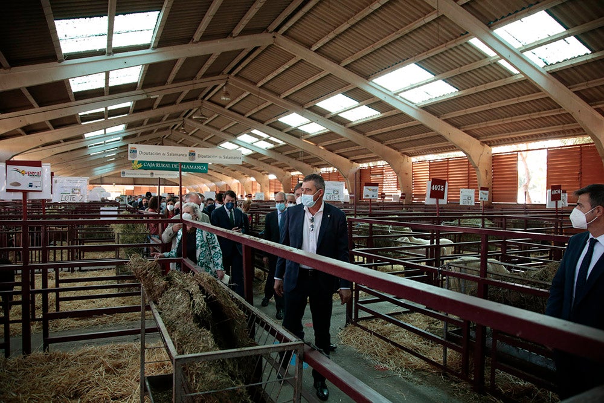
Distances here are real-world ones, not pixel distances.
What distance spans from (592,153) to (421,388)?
16.3 meters

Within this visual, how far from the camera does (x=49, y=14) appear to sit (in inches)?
350

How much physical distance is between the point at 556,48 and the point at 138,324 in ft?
42.7

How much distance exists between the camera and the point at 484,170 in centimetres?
1914

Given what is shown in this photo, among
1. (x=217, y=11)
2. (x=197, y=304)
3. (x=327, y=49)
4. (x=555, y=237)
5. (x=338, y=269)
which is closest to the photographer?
(x=338, y=269)

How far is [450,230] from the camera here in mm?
4367

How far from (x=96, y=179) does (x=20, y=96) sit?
48770 millimetres

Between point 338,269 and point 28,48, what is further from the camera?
point 28,48

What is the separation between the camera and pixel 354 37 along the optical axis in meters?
13.4

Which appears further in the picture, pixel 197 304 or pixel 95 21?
pixel 95 21

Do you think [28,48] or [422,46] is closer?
[28,48]

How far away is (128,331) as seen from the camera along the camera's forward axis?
474 cm

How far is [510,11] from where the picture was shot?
33.5ft

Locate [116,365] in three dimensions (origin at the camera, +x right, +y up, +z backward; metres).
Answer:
(-2.04, -1.79, -4.21)

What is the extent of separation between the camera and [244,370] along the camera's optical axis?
213cm

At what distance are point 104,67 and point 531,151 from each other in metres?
17.9

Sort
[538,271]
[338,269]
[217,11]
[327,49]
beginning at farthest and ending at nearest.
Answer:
[327,49]
[217,11]
[538,271]
[338,269]

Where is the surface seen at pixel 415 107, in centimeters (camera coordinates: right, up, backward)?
(506, 421, -1716)

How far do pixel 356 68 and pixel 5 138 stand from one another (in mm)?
16214

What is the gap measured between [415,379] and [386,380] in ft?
1.03

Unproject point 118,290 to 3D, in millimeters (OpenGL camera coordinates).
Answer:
(-3779, -1837, -7887)

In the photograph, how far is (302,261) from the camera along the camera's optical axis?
1938 millimetres

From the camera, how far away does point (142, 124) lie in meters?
27.5
